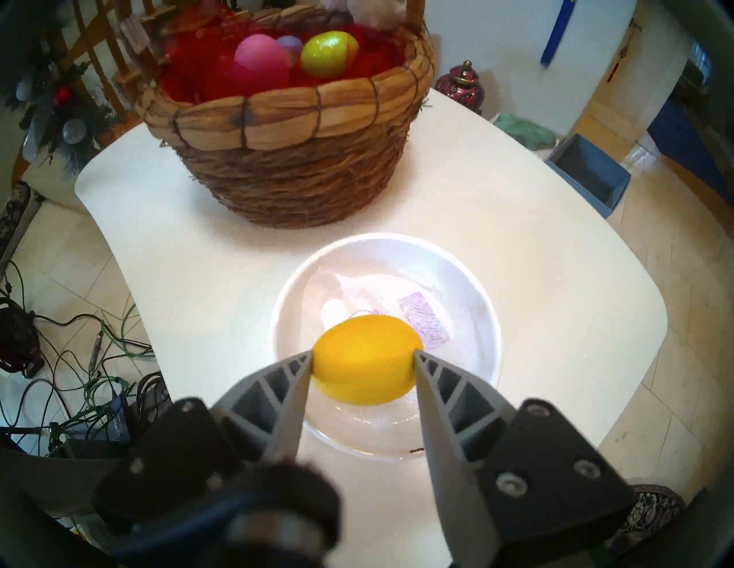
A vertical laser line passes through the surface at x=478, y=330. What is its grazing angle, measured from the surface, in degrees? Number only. 21
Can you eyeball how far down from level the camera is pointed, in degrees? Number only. 64
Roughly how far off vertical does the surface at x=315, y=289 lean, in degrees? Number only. 31
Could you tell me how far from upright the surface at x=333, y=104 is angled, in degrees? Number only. 39
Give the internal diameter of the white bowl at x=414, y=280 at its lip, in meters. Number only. 0.126
